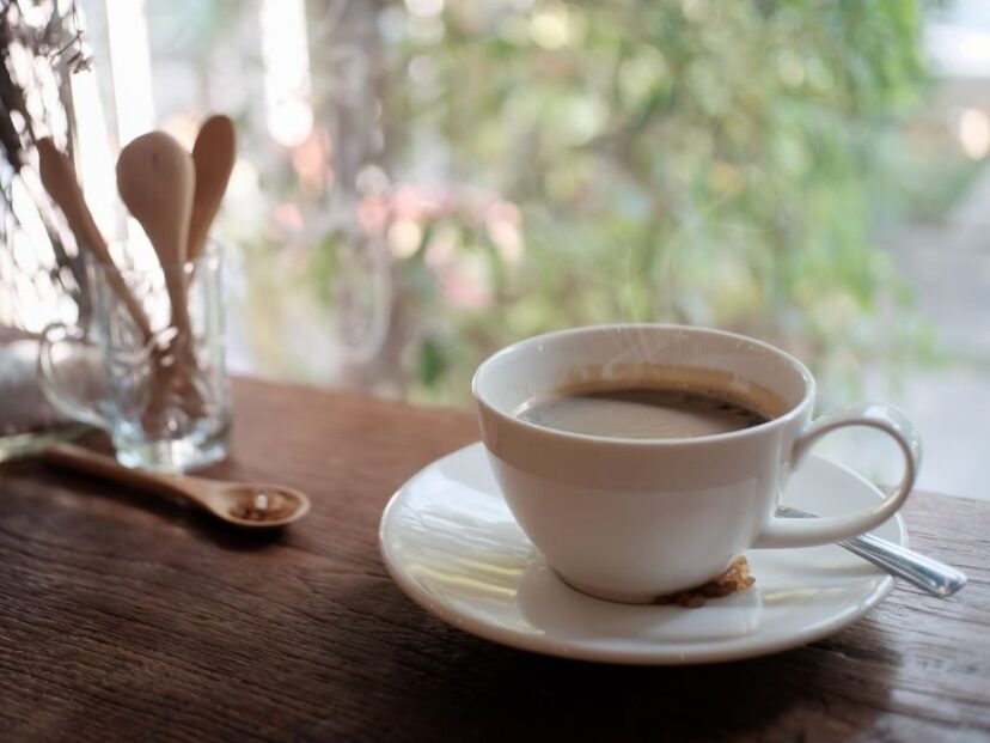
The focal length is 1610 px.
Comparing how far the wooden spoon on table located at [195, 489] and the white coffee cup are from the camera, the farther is the wooden spoon on table.
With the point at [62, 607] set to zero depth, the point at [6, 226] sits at 11 centimetres.
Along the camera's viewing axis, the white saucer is 46 centimetres out.
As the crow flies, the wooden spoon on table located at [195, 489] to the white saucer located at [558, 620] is 17 centimetres.
